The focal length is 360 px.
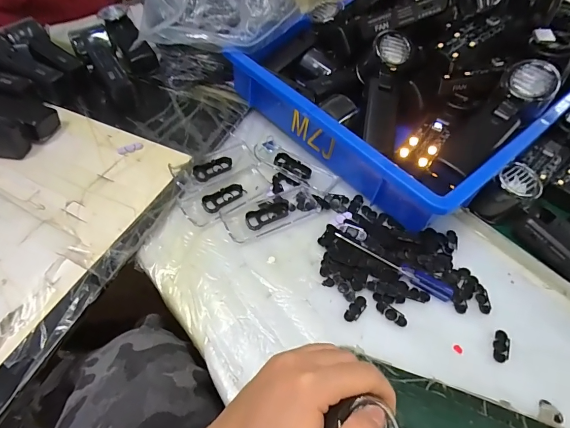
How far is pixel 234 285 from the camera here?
347 mm

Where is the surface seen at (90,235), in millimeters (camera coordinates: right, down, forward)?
(-200, 22, 359)

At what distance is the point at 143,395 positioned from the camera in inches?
11.33

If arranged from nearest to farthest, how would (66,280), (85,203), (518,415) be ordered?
(518,415) < (66,280) < (85,203)

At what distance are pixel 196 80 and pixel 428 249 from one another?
1.336 ft

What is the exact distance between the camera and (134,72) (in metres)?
0.567

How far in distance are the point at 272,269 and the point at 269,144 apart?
18.4 centimetres

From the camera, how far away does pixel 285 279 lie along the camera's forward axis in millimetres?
358

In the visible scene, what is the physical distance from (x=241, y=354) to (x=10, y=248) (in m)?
0.242

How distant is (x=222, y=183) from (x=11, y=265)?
0.222 metres

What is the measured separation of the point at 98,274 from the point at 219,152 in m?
0.207

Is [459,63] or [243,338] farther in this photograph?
[459,63]

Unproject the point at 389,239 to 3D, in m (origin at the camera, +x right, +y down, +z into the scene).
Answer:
(0.111, 0.027, 0.388)

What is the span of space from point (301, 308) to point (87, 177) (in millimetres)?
286

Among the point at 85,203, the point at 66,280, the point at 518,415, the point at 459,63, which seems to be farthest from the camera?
the point at 459,63

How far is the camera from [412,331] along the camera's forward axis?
334 millimetres

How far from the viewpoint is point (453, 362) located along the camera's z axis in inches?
12.58

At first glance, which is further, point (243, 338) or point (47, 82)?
point (47, 82)

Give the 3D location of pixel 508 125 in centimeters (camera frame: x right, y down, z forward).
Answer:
(24.8, -9.8, 41.1)

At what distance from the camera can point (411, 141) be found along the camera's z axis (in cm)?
45.8

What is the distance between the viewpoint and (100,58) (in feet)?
1.629

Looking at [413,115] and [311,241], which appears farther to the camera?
[413,115]

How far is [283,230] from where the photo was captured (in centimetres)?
39.4
